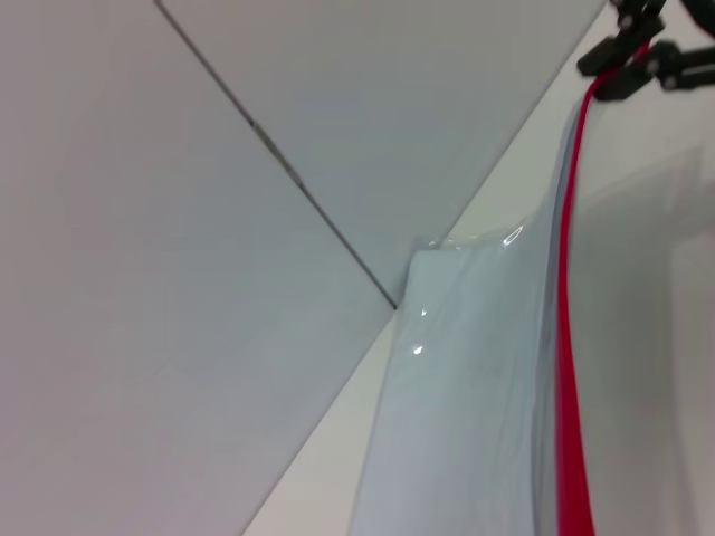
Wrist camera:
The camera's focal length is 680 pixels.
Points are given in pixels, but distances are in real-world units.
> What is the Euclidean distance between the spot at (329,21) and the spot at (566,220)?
18.5 centimeters.
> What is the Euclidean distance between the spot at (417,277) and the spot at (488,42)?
17.4 centimeters.
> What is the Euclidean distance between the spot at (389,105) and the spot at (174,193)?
15.6 centimeters.
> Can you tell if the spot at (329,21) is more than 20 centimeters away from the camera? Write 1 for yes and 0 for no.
1
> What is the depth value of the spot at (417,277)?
46.4 centimeters.
